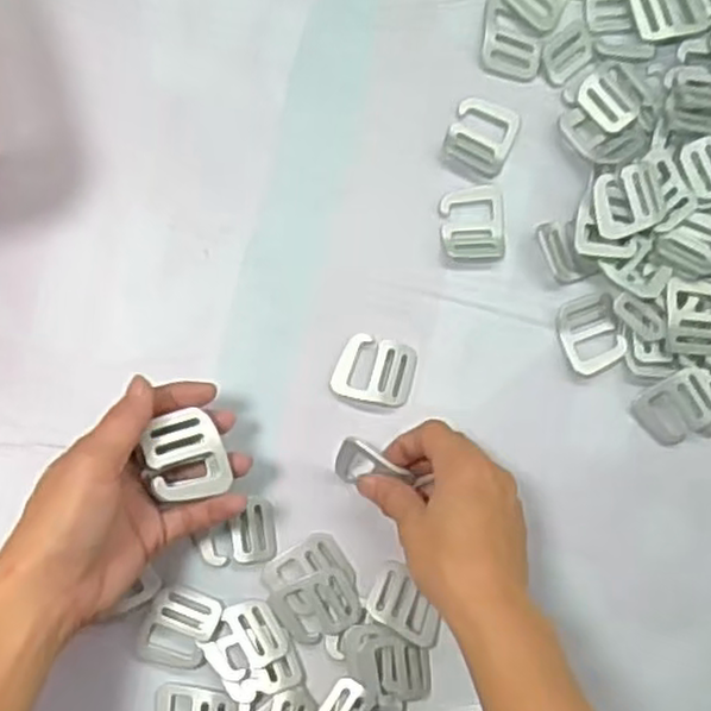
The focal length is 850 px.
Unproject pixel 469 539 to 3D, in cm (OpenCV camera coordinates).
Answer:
(5.4, 8.8, 40.5)

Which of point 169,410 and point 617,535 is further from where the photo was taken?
point 617,535

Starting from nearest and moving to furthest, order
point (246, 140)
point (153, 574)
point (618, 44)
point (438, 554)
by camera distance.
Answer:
point (438, 554), point (153, 574), point (246, 140), point (618, 44)

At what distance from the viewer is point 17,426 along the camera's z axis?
0.465 m

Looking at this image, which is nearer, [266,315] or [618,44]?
[266,315]

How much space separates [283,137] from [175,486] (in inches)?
8.95

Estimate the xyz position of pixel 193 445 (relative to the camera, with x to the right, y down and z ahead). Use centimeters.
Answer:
(-8.2, 4.6, 42.4)

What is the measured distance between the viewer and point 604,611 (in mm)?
537

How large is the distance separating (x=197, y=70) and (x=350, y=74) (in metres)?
0.091

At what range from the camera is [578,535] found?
54.1 centimetres

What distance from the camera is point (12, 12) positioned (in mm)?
506

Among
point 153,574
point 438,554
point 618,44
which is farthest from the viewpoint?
point 618,44

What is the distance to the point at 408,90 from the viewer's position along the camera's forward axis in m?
0.545

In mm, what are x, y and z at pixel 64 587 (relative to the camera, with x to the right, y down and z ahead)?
(-126, 100, 351)

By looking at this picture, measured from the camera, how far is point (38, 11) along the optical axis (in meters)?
0.512

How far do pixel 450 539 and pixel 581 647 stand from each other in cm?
18.6

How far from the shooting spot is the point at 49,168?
1.621ft

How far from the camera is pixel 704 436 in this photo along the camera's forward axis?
556 millimetres

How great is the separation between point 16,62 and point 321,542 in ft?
1.068

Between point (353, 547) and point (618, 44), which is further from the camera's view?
point (618, 44)

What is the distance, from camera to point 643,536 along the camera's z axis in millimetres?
548

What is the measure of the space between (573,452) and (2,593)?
0.353m

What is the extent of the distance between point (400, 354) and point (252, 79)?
0.186 m
